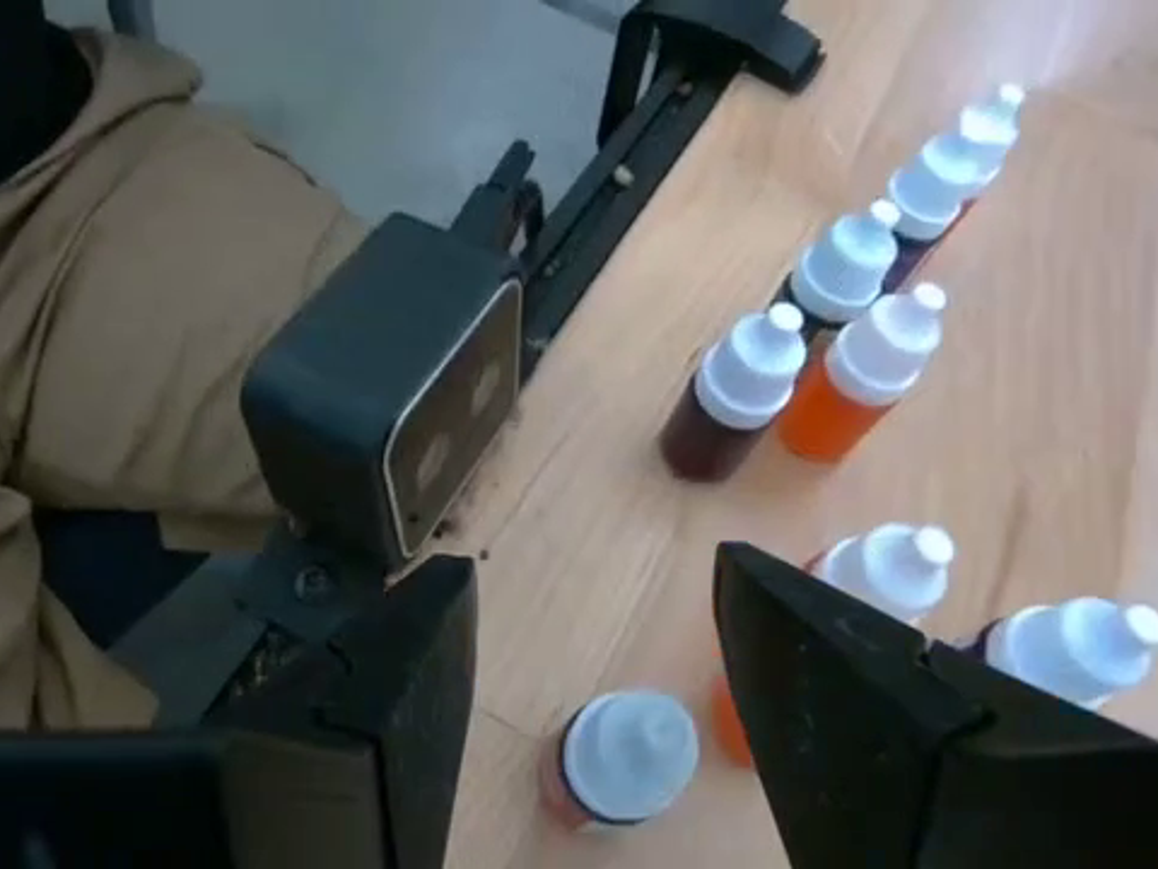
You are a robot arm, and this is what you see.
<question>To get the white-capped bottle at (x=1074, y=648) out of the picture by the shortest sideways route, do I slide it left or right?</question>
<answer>right</answer>
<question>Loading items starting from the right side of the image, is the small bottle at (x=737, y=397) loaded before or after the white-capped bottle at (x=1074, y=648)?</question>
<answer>after</answer>
